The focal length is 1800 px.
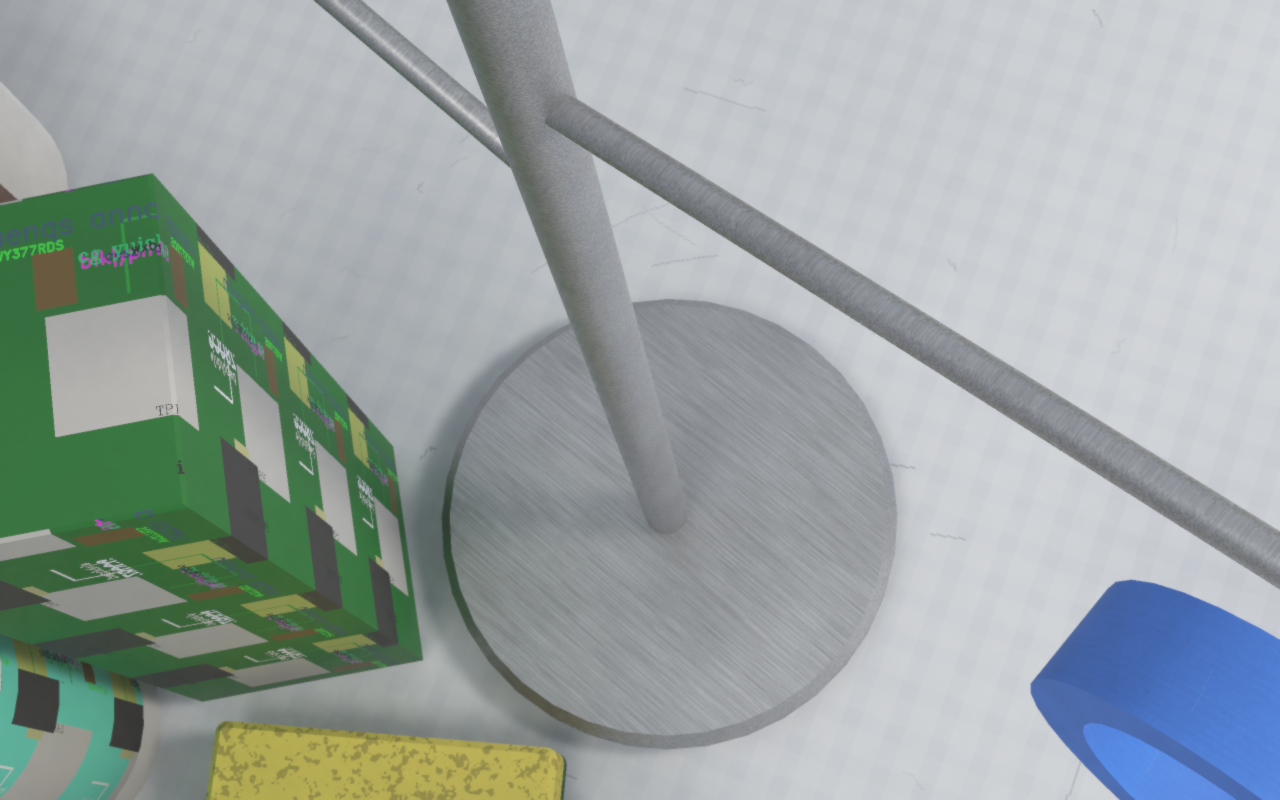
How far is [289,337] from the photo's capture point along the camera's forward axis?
1.426 ft

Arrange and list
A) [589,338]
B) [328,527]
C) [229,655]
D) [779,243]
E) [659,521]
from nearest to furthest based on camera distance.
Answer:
[779,243]
[589,338]
[328,527]
[229,655]
[659,521]

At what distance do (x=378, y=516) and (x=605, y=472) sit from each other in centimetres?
6.9

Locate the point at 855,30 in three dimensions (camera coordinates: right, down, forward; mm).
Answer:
(69, -118, 576)

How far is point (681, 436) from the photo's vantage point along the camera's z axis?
1.738 ft

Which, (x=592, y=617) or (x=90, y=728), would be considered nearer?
(x=90, y=728)

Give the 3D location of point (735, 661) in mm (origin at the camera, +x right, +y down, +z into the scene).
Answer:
(27, 74, 511)

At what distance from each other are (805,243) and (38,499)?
170 millimetres

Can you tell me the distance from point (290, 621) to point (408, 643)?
76 millimetres

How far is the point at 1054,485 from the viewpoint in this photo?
0.531 meters

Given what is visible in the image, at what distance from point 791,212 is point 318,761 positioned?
0.717ft

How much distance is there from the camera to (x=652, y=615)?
1.694 feet

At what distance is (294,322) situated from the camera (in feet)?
1.852

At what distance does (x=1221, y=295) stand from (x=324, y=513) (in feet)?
0.919

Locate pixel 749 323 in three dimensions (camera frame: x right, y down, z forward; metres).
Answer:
(0.033, -0.023, 0.537)

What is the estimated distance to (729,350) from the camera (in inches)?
21.09

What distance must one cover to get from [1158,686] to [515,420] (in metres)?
0.266

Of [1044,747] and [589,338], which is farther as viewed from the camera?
[1044,747]

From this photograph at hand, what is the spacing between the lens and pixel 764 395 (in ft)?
1.742

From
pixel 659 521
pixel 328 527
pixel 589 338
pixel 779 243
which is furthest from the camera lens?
pixel 659 521

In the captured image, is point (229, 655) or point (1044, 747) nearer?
point (229, 655)

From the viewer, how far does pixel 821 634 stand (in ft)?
1.676

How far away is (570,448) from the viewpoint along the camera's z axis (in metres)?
0.532
